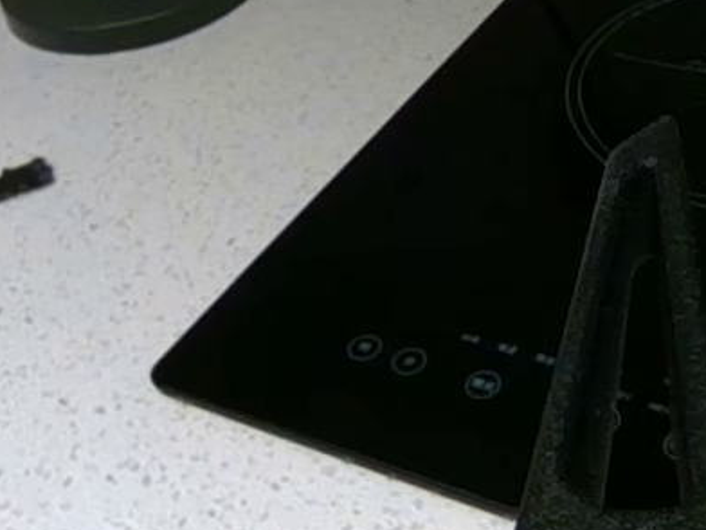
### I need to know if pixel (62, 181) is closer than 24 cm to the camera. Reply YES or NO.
NO

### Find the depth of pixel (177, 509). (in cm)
41.6 cm.

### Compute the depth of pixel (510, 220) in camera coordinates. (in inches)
The depth is 18.7 in.

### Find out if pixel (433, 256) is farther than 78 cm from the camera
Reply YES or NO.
NO

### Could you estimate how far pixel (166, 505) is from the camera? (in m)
It's 0.418 m away.

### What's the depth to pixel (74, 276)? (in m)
0.517 m from the camera.

